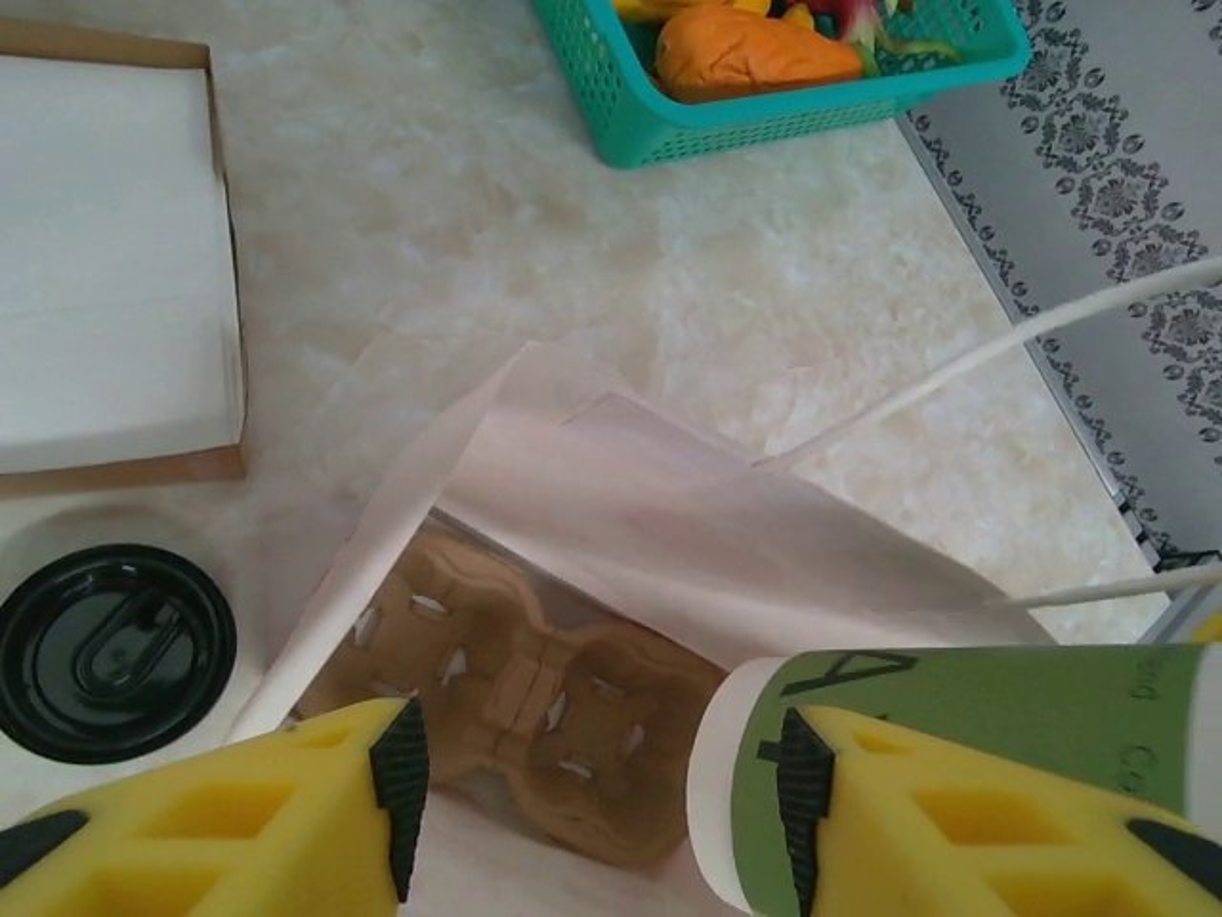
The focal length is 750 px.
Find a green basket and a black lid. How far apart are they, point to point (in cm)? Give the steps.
Green basket: at (638, 125), depth ≈ 44.1 cm
Black lid: at (117, 635), depth ≈ 32.6 cm
Offset across the image ≈ 36.1 cm
Depth offset = 44.1 - 32.6 = 11.5 cm
Distance = sqrt(offset across the image^2 + depth offset^2) = sqrt(36.1^2 + 11.5^2) = 37.9 cm
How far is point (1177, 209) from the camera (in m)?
0.57
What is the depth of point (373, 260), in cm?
43.0
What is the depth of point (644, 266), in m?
0.50
